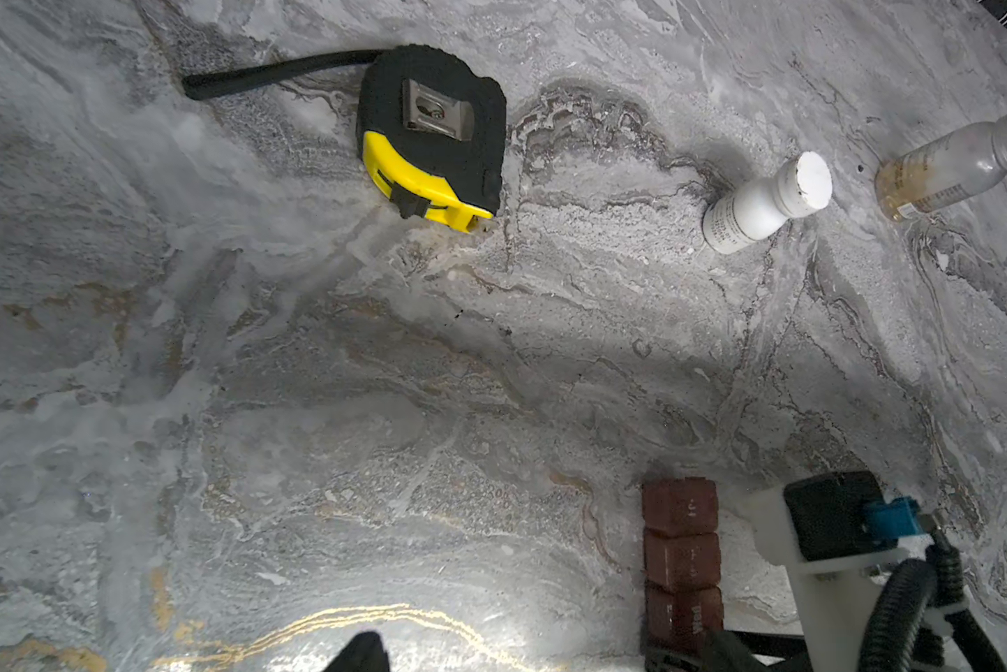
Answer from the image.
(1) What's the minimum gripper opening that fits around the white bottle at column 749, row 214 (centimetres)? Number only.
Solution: 3.1
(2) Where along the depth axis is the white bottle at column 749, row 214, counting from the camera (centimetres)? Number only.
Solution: 29.0
